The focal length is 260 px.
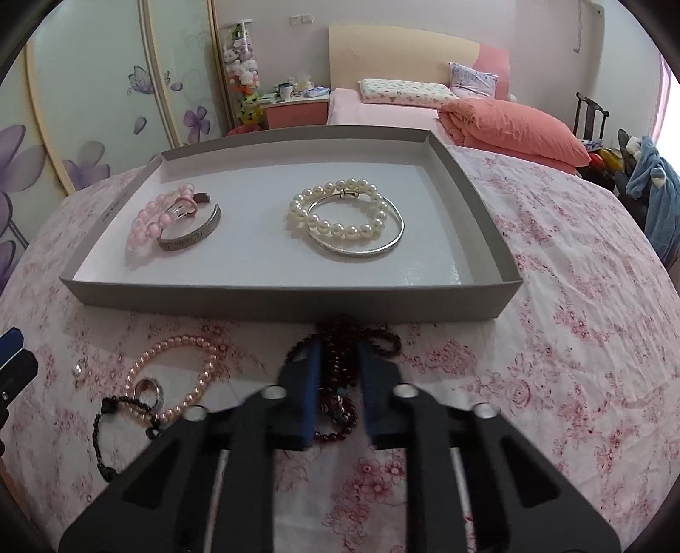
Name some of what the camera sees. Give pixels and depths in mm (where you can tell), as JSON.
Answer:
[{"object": "white pearl bracelet", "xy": [340, 208]}, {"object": "coral quilt", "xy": [510, 123], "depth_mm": 782}, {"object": "black cord", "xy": [110, 426]}, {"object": "grey tray", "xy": [293, 303], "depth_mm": 121}, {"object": "silver cuff", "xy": [191, 238], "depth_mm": 179}, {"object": "dark red bead bracelet", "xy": [340, 340]}]

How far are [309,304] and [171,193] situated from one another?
0.211m

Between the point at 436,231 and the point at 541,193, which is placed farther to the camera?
the point at 541,193

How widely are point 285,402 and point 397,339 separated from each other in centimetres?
7.4

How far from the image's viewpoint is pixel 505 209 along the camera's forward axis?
0.673 ft

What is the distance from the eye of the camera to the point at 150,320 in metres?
0.141

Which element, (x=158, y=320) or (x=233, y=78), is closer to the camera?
(x=158, y=320)

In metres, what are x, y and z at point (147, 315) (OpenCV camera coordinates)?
(-0.132, 0.027, 0.144)

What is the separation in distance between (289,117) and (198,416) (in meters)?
1.982

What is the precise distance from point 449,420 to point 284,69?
7.596ft

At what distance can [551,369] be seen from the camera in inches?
4.35

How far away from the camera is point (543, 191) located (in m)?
0.234

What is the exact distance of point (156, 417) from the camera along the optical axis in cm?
9.8

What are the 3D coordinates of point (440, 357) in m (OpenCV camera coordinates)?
(0.052, 0.042, 0.124)

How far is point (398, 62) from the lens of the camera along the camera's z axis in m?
1.474

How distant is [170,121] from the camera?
1092mm

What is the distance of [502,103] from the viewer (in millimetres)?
860

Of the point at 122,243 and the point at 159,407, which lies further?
the point at 122,243
